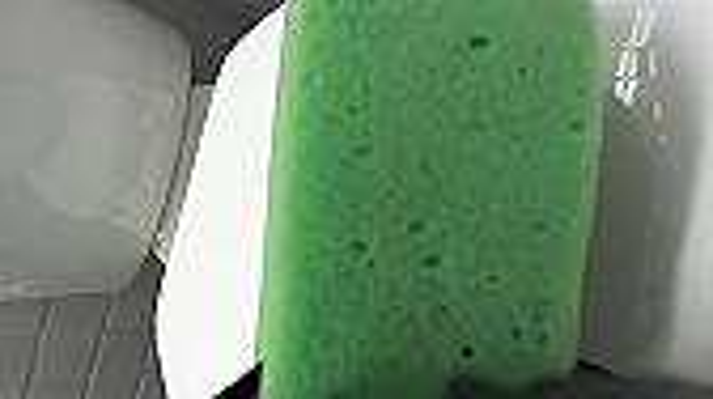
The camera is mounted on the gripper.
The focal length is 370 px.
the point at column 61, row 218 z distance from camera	371 mm
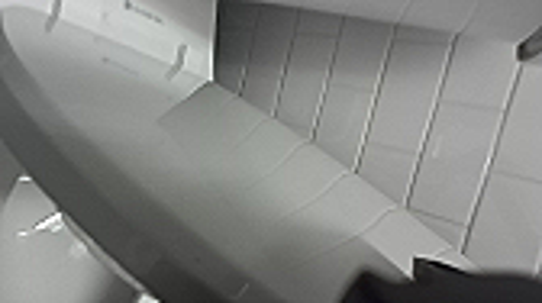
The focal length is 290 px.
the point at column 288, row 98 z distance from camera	531 mm
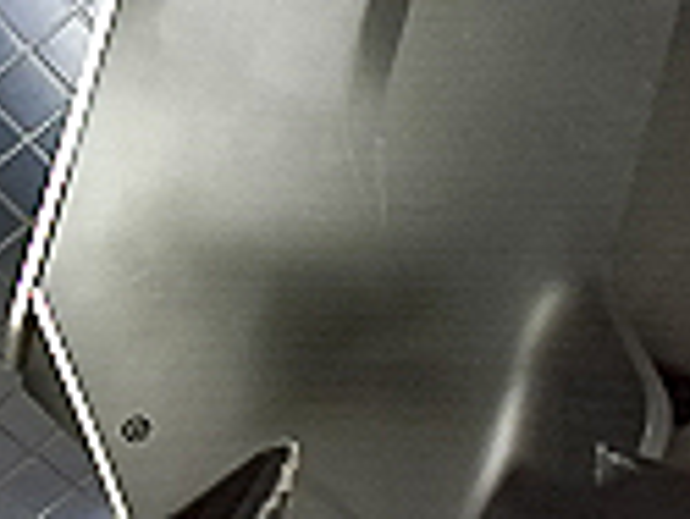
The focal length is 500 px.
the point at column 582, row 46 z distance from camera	215 mm
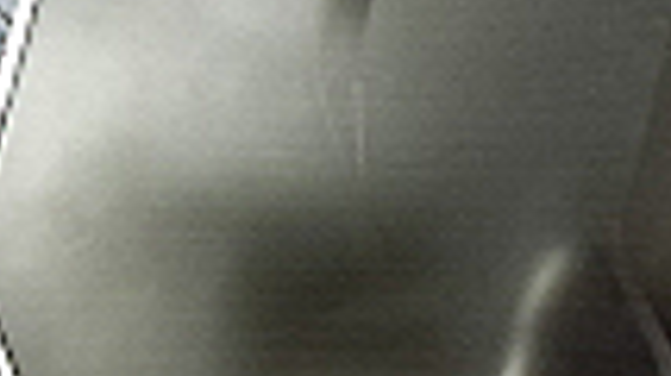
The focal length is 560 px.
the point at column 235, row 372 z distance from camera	184 mm
